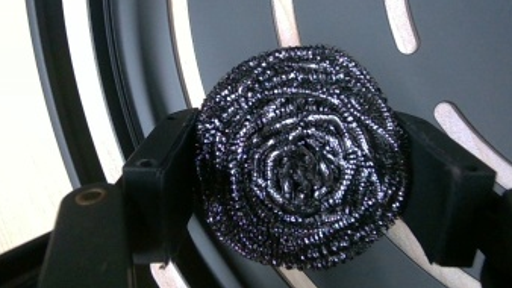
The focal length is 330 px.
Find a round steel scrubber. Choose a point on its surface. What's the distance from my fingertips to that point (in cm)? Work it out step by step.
Where the fingertips would meet: at (284, 126), depth ≈ 11.2 cm
Round steel scrubber: at (302, 167), depth ≈ 6.6 cm
Ahead = object depth - fingertip depth = 6.6 - 11.2 = -4.6 cm
Right of the fingertips ≈ 0.0 cm
Down from the fingertips ≈ 0.6 cm
Straight-line distance = √(ahead² + right² + down²) = √((-4.6)² + 0.0² + 0.6²) = 4.6 cm
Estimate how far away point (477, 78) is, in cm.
11.7
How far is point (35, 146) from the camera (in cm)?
14.0
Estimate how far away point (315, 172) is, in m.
0.066
